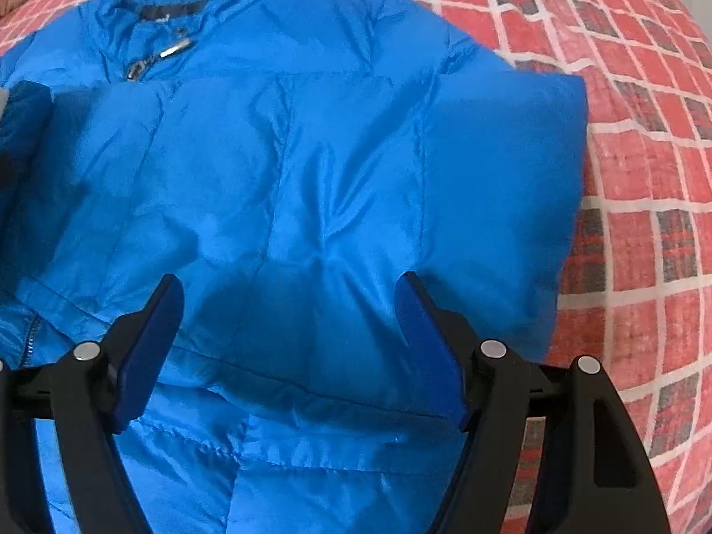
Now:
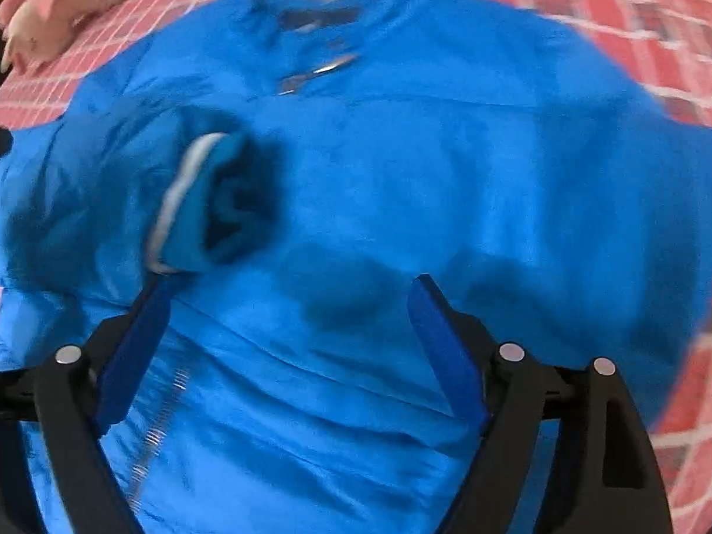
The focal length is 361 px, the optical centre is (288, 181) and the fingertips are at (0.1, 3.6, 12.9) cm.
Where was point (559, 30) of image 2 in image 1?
[399, 5]
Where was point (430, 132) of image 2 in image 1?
[240, 98]
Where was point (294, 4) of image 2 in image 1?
out of view
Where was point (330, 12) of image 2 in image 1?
[187, 4]
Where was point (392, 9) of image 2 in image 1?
out of view
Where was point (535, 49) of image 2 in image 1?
[368, 22]
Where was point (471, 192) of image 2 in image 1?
[275, 155]
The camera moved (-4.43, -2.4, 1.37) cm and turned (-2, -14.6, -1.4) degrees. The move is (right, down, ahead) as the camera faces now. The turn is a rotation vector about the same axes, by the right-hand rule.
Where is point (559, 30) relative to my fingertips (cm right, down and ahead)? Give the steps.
Match in image 1: (399, 5)
Lens distortion: too large to triangulate
Estimated depth ≈ 15.7 cm
Right of the camera ≈ 16.3 cm
Down from the camera ≈ -9.1 cm
From the fingertips = (right, down, depth) - fingertips = (16.3, -9.1, 15.7) - (0.1, 3.6, 12.9) = (16.2, -12.7, 2.8) cm
Would the fingertips close on that exact spot? no
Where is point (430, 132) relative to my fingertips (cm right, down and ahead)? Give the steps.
Match in image 1: (240, 98)
Lens distortion: too large to triangulate
Estimated depth ≈ 16.0 cm
Right of the camera ≈ 6.7 cm
Down from the camera ≈ -2.3 cm
From the fingertips = (right, down, depth) - fingertips = (6.7, -2.3, 16.0) - (0.1, 3.6, 12.9) = (6.6, -5.9, 3.1) cm
Would the fingertips close on that exact spot? no
